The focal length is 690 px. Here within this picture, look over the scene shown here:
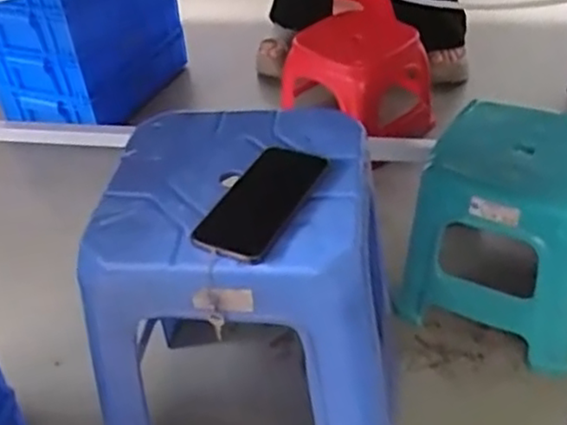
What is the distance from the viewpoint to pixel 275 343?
42.92 inches

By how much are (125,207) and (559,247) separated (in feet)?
1.812

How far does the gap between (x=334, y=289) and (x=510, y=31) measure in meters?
1.294

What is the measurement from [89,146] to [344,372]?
0.879 meters

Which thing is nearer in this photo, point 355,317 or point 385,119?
point 355,317

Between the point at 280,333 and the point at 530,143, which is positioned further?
the point at 280,333

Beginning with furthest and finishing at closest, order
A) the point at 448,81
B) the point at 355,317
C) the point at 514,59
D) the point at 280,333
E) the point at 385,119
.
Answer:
the point at 514,59
the point at 448,81
the point at 385,119
the point at 280,333
the point at 355,317

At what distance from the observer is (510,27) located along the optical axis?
1.708 meters

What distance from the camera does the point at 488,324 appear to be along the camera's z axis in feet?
3.377

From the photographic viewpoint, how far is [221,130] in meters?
0.813

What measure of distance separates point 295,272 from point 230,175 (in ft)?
0.539

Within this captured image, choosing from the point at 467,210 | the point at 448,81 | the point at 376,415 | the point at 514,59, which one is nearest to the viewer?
the point at 376,415

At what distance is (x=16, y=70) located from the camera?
1.559 metres

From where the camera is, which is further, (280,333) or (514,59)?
(514,59)

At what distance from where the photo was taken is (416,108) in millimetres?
1428

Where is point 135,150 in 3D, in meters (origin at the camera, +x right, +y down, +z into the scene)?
(-0.170, -0.072, 0.789)

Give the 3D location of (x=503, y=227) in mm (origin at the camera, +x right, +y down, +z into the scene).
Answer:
(292, 19, 932)

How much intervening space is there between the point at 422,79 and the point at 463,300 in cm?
55.8

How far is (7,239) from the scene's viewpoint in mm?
1643

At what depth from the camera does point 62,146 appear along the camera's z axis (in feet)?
4.644

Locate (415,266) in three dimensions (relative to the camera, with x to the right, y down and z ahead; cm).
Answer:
(19.5, 7.9, 103.2)

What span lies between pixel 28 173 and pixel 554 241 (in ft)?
3.573

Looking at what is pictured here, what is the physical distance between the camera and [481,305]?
1010 mm
